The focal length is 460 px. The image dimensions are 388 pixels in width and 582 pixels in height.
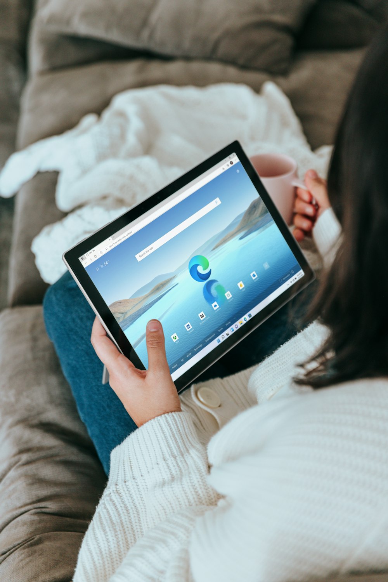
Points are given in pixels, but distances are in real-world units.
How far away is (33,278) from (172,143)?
0.48 meters

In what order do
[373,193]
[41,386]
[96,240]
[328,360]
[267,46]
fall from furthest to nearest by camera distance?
[267,46]
[41,386]
[96,240]
[328,360]
[373,193]

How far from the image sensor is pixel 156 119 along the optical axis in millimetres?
1201

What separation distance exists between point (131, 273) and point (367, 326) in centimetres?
33

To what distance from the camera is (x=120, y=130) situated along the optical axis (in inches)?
44.1

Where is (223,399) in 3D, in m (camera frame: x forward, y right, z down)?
(0.71, 0.05, 0.17)

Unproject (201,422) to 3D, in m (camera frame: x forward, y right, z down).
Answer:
(0.69, 0.01, 0.20)

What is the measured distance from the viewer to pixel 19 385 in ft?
2.95

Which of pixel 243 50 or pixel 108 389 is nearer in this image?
pixel 108 389

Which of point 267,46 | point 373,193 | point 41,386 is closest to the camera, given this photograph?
point 373,193

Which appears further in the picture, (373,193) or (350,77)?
(350,77)

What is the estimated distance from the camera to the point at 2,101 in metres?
1.63

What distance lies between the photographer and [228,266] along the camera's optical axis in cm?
70

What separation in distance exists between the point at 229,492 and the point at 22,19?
1.88 metres

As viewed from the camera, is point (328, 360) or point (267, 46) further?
point (267, 46)

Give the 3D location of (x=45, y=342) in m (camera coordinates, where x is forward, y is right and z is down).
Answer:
(0.98, -0.32, 0.11)

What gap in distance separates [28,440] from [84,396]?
148 millimetres

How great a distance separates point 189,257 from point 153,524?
0.36 meters

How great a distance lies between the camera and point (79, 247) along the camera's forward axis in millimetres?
600

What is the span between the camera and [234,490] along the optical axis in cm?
44

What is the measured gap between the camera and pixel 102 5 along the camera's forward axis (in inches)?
53.7

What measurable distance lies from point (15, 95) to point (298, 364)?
1580 millimetres

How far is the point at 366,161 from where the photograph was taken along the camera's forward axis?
0.36m
